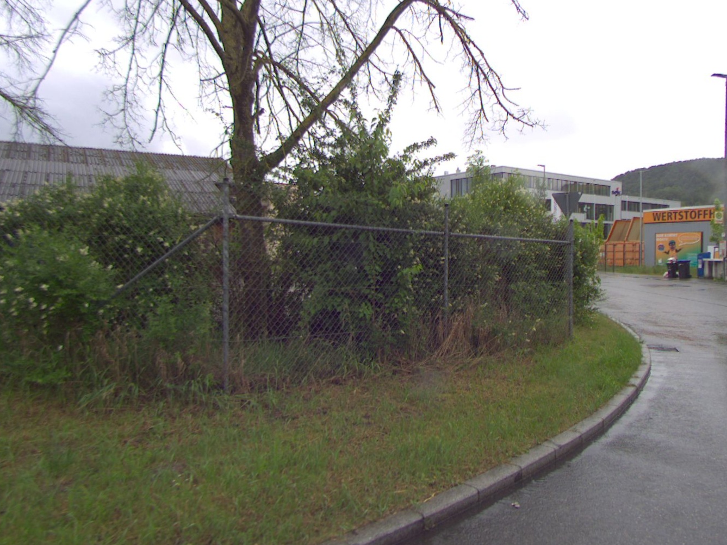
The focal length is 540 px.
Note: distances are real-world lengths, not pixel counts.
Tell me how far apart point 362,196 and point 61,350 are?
3.40 meters

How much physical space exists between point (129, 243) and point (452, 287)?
428 cm

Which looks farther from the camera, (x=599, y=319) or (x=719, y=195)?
(x=719, y=195)

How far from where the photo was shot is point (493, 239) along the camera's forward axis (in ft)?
28.9

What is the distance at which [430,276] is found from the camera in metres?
7.36

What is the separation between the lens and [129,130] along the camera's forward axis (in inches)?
307

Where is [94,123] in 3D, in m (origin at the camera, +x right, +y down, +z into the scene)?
(-3.74, -2.00, 7.65)

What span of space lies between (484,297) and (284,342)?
307cm

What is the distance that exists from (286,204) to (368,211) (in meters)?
1.53

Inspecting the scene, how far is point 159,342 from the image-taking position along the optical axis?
17.7 ft

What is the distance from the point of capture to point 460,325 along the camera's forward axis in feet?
23.1

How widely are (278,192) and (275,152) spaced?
1.01 meters

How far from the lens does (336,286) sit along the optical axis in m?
6.43

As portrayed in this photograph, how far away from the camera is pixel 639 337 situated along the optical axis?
364 inches

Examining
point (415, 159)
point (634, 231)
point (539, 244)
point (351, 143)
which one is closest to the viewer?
point (415, 159)

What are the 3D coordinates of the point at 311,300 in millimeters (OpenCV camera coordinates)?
(-556, 284, 5845)

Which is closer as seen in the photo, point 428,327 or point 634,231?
point 428,327

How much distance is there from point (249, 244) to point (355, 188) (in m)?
1.52

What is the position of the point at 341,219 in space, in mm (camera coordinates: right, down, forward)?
(-271, -652, 6820)

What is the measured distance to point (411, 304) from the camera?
698 cm

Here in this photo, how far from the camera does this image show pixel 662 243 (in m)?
40.9

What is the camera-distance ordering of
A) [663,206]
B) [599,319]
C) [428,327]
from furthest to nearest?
[663,206]
[599,319]
[428,327]
